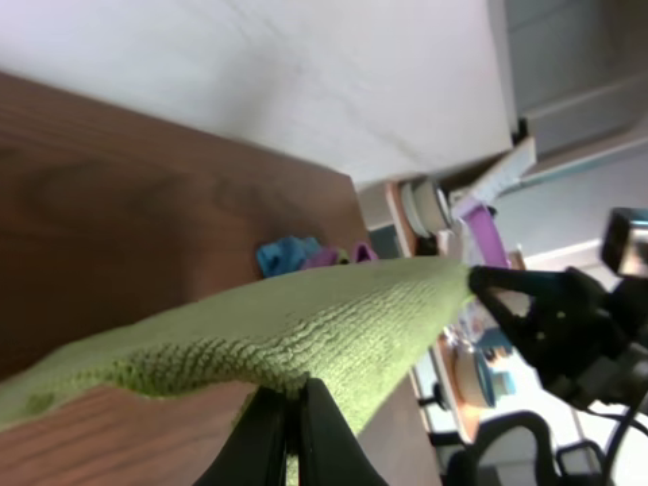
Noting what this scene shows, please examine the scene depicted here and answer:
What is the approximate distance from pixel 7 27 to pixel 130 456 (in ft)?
1.139

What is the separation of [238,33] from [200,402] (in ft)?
1.220

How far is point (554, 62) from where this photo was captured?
6.961 feet

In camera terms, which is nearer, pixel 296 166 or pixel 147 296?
pixel 147 296

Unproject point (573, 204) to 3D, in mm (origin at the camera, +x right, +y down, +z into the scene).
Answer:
(1513, -235, 2797)

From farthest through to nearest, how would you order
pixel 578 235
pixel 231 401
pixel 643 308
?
pixel 578 235 > pixel 231 401 > pixel 643 308

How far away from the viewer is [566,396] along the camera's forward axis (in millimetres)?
306

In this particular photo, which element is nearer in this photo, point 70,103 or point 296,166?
point 70,103

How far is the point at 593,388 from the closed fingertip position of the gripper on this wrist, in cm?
28.6

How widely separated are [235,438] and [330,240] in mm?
782

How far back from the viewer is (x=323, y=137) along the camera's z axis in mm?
786

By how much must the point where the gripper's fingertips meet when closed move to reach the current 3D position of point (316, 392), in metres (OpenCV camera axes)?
(0.007, -0.006, -0.012)

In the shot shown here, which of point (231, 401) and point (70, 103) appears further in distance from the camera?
point (231, 401)

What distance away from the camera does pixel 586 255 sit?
2.849 meters

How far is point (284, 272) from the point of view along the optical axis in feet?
1.924

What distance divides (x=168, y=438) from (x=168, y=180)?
264mm

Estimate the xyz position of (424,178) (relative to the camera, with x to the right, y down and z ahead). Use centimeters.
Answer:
(31.7, -20.5, 143.5)

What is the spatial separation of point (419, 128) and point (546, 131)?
1.676 meters

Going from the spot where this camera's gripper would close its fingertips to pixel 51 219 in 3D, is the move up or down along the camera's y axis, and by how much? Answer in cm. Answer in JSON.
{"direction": "up", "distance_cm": 5.3}

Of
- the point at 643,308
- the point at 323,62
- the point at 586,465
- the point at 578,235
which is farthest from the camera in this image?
the point at 578,235

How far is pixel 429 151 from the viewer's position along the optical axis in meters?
1.182

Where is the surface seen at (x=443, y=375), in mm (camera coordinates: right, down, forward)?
(331, 372, 1256)

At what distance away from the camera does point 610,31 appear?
2053 mm

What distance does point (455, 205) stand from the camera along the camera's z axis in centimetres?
156.4

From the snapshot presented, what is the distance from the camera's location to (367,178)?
47.30 inches

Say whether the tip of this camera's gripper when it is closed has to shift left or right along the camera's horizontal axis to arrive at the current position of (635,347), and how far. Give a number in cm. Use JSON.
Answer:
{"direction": "right", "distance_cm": 21.5}

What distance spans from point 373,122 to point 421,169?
0.565 m
